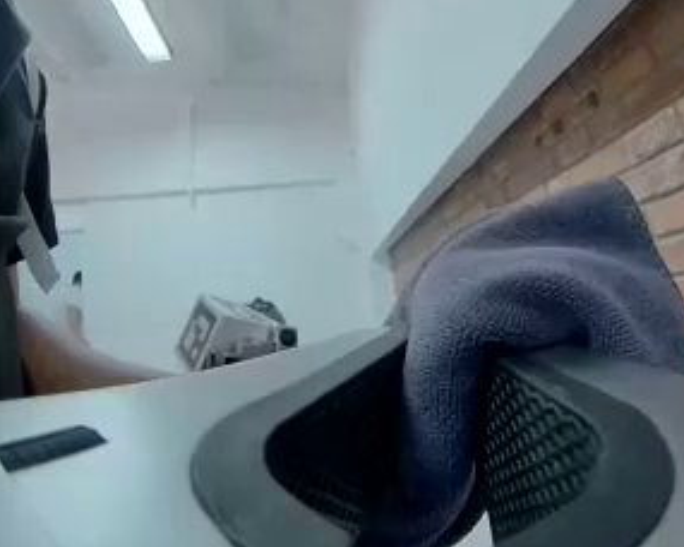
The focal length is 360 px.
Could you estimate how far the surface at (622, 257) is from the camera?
It's 83 mm away.
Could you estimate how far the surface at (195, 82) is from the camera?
It's 2969 mm away.
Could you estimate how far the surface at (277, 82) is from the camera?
It's 3025 mm away.
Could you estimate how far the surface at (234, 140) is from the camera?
It's 2938 mm away.
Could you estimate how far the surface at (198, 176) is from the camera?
It's 2914 mm away.
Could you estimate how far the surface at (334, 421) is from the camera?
It's 86 mm away.
